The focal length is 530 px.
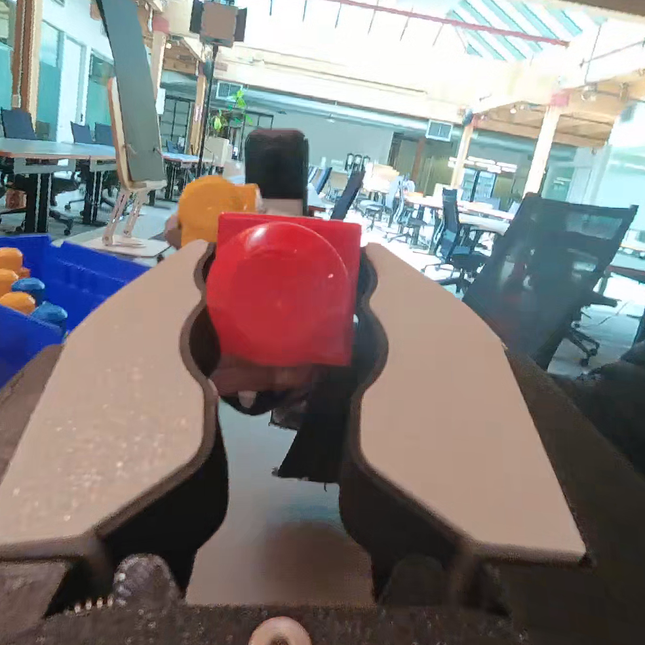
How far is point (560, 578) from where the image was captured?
0.06 m

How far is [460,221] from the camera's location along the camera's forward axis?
4612mm

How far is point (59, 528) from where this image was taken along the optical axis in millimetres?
63

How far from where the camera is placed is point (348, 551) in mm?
363

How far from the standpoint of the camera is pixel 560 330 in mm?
1102

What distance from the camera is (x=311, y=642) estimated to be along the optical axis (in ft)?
0.17

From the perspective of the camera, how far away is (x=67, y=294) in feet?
2.04

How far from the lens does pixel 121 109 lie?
3.535 feet

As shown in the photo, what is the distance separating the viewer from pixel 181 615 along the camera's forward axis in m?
0.05
